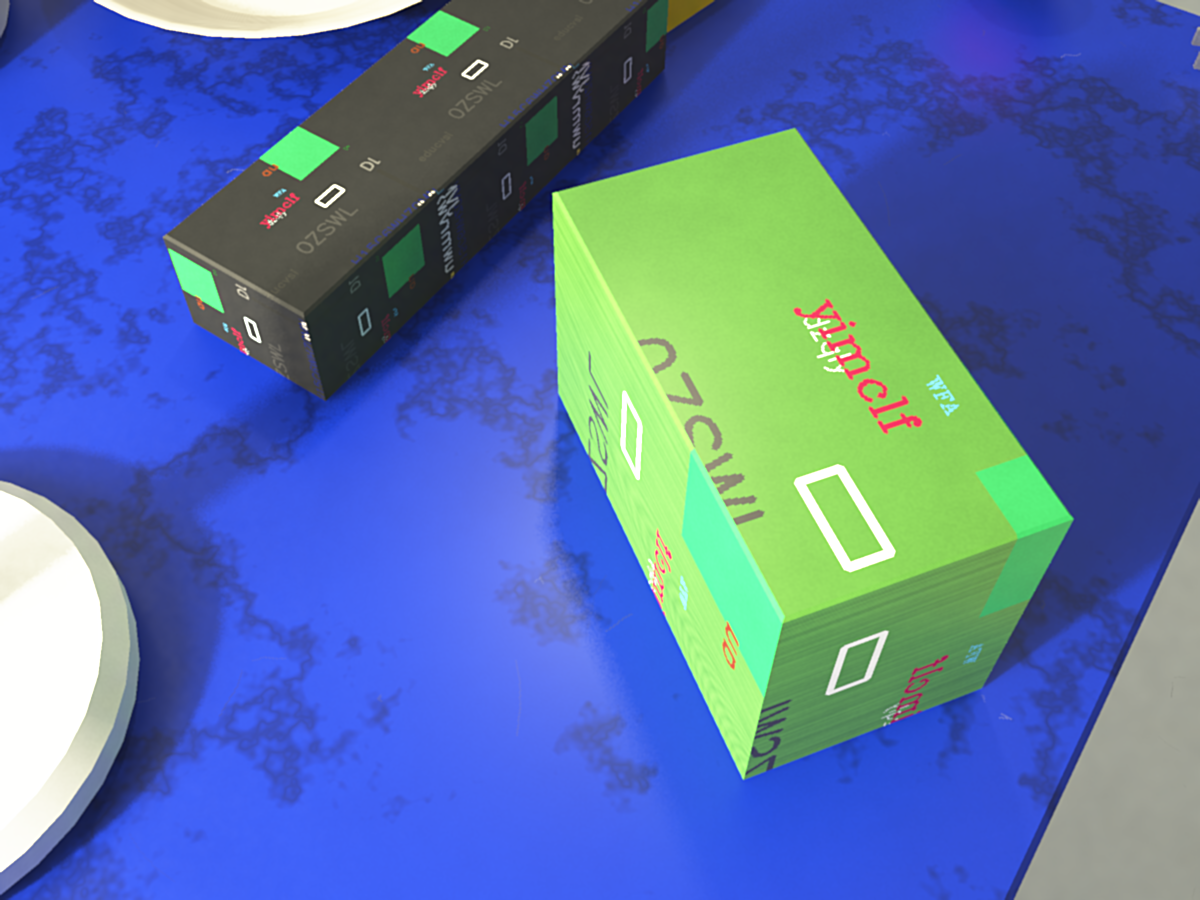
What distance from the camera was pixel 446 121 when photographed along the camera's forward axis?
385mm

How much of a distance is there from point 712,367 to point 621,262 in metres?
0.035

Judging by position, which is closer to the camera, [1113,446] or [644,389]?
[644,389]

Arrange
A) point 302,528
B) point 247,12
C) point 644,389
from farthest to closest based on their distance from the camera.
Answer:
point 247,12
point 302,528
point 644,389

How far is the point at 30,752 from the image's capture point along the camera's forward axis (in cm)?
29.2

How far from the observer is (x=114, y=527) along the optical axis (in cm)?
34.7

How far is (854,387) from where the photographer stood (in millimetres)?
278

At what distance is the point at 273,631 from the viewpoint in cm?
33.0

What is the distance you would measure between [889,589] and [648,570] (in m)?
0.092

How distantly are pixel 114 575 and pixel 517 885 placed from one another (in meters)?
0.122

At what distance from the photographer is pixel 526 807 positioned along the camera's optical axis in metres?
0.304

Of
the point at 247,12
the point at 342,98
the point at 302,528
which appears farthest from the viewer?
the point at 247,12

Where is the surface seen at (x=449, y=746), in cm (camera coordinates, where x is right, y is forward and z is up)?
(-3.5, 31.3, -6.9)

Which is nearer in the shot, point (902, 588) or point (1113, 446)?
point (902, 588)

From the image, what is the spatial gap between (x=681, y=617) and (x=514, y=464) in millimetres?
70

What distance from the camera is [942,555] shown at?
0.255 m

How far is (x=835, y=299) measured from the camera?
292 millimetres

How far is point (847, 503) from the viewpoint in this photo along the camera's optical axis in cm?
26.1

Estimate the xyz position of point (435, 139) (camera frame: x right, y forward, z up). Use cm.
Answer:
(-4.7, 38.1, 8.8)

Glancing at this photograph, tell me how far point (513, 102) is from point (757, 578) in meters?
0.194

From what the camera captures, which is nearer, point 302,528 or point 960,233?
point 302,528

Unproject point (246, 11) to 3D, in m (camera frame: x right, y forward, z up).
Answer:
(-0.123, 0.466, 0.152)

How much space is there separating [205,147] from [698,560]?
0.239 m
